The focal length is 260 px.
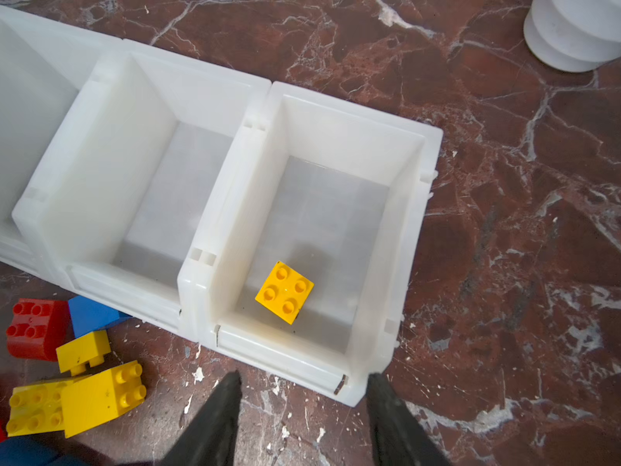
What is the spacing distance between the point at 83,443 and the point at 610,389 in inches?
16.68

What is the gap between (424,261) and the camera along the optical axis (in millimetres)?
238

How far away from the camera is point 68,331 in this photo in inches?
8.78

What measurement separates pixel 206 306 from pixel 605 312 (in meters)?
0.319

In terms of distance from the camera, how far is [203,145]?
25.9 cm

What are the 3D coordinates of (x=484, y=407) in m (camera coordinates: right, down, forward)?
(0.137, 0.129, 0.213)

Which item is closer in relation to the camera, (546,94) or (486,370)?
(486,370)

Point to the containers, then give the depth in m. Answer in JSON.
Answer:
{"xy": [220, 193], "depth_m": 0.167}

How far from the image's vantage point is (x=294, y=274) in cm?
19.3

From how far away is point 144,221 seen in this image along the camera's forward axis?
0.241m

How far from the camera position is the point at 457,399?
21.4 cm

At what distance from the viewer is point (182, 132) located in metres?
0.262

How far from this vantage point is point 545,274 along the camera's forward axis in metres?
0.236

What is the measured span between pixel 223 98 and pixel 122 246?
0.512 feet

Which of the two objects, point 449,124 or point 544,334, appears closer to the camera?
point 544,334

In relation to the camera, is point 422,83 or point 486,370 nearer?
point 486,370

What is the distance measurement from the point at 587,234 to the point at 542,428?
15.9cm

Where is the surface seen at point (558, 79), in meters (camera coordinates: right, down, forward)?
(0.252, -0.147, 0.280)
